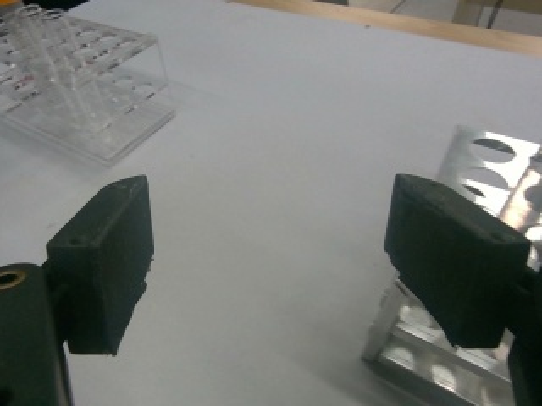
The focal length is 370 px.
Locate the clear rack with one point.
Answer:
(80, 83)

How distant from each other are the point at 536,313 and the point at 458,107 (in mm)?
295

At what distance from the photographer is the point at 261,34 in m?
0.430

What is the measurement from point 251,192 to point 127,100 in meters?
0.133

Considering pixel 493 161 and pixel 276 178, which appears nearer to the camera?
pixel 493 161

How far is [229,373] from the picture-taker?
17.7cm

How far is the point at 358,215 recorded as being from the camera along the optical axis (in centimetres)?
24.3

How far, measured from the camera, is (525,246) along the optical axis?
0.071m

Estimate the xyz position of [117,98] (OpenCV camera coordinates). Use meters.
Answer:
(-0.126, -0.085, 0.292)

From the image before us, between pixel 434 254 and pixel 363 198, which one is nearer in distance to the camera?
pixel 434 254

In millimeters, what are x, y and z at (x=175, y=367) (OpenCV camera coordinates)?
(-47, 82, 179)

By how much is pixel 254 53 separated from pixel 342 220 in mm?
246

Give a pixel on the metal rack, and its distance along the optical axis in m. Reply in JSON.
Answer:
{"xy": [510, 170], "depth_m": 0.164}

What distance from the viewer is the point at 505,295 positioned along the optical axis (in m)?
0.073

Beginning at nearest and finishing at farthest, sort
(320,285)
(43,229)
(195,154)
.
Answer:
1. (320,285)
2. (43,229)
3. (195,154)

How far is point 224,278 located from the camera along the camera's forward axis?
0.213m

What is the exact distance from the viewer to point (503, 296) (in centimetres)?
7.4

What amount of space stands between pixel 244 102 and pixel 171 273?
183 millimetres

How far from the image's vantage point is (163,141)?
30.0 centimetres
